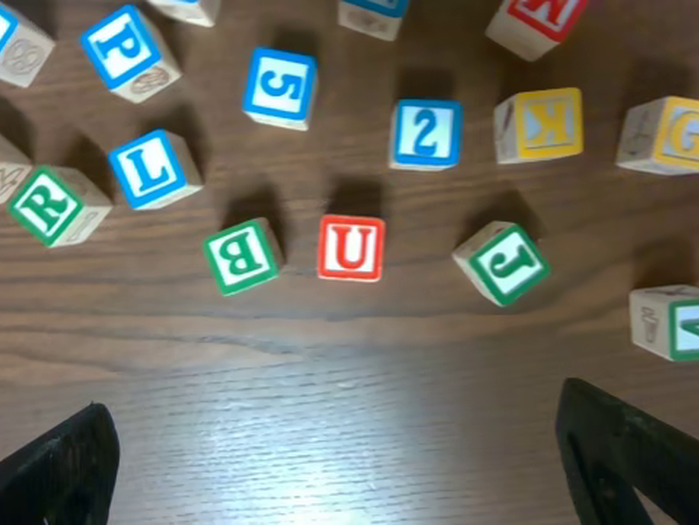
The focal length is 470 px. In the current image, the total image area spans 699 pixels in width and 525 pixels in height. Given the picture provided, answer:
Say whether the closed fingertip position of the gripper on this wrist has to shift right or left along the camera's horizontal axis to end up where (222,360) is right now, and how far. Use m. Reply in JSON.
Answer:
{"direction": "left", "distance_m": 0.067}

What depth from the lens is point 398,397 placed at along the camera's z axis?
0.885 ft

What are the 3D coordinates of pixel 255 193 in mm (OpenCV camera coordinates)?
(-51, -38, 254)

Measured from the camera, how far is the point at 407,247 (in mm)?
260

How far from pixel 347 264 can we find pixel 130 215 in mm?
125

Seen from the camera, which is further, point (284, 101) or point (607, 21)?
point (607, 21)

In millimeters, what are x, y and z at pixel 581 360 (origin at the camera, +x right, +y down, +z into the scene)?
(129, 55, 270)

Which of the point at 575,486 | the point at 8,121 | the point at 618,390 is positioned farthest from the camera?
the point at 618,390

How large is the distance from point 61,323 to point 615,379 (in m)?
0.31

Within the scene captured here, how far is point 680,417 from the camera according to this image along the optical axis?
276 mm

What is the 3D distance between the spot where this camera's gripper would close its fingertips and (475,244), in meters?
0.17

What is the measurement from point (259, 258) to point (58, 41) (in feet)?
0.53

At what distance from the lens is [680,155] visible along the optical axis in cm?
22.8

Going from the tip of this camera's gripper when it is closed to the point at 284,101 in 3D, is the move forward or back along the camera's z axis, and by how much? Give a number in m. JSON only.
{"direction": "forward", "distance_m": 0.124}

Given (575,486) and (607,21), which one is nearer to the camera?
(575,486)

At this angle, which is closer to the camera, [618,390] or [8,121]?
[8,121]

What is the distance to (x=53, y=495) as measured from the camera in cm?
7.3

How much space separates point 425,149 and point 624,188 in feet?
0.39

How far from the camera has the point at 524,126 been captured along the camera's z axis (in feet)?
0.73

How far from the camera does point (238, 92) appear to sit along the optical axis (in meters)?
0.25

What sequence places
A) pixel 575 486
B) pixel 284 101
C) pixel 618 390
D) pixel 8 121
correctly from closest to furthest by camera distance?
1. pixel 575 486
2. pixel 284 101
3. pixel 8 121
4. pixel 618 390

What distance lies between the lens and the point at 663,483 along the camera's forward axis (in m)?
0.07

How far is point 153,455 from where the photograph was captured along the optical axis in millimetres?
270

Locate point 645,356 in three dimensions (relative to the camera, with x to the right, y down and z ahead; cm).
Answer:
(16.4, 5.2, 27.1)

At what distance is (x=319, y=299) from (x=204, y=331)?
67 mm

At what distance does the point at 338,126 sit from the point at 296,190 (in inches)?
1.60

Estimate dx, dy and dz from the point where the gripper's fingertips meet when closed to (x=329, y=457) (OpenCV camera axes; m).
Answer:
(-0.006, 0.078, 0.178)
